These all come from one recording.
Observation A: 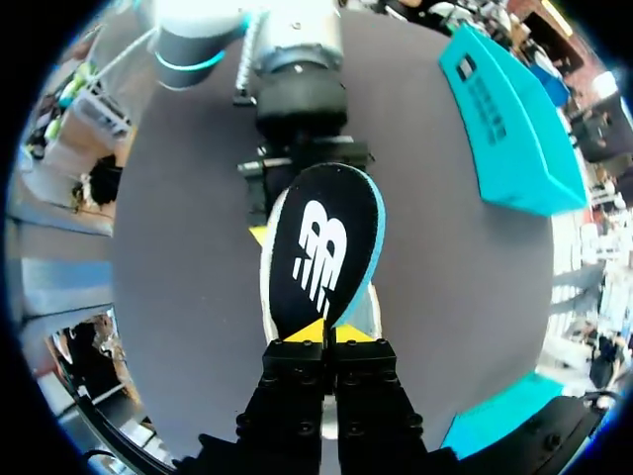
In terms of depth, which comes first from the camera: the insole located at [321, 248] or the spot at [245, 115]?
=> insole located at [321, 248]
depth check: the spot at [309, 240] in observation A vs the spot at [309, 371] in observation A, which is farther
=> spot at [309, 240] in observation A
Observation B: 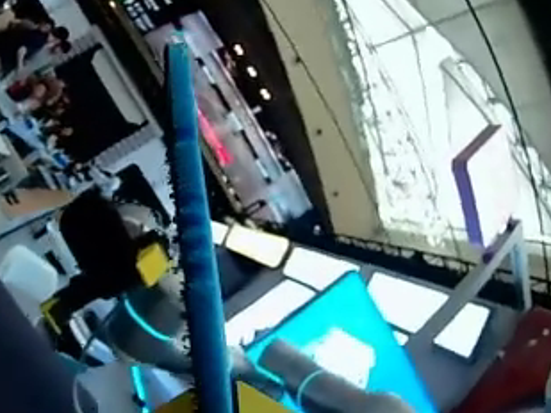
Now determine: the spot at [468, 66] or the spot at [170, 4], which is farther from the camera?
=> spot at [170, 4]
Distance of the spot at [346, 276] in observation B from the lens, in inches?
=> 61.9
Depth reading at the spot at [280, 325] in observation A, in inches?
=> 5.2
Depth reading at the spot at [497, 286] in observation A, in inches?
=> 10.7
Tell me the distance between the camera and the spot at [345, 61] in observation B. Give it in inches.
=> 223.2
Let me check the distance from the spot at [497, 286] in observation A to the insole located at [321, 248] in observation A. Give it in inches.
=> 13.3
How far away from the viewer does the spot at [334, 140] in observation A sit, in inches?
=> 6.9
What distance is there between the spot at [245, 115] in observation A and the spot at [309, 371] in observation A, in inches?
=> 12.8
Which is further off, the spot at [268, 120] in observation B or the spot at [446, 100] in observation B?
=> spot at [268, 120] in observation B
